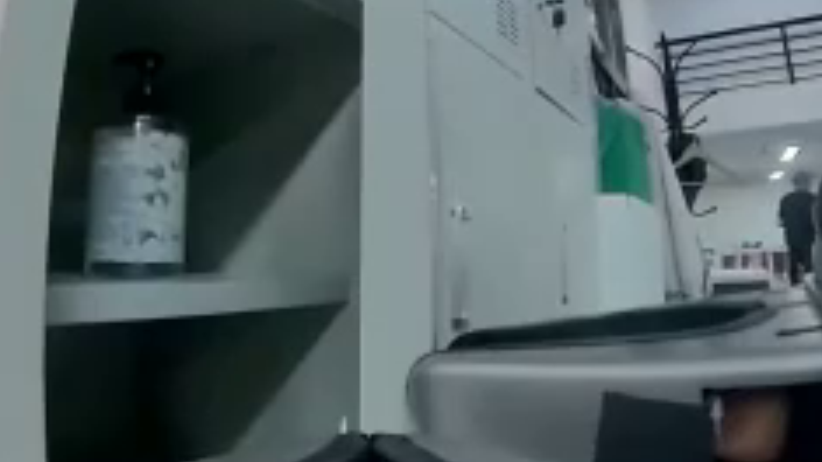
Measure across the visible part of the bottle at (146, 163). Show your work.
Real span ≈ 6.7 cm
Edges: (92, 161), (186, 165)
Apparent span = sqrt((186 - 92)^2 + (165 - 161)^2) = 94 px
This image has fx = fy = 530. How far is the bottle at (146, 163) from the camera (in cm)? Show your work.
Distance = focal length * real span / apparent span = 530 * 6.7 / 94 = 37.8 cm
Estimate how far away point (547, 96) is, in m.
0.722
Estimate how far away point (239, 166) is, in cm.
53.9
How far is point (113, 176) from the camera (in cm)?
34.7
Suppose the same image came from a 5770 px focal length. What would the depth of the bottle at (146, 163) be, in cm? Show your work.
Distance = focal length * real span / apparent span = 5770 * 6.7 / 94 = 411.3 cm
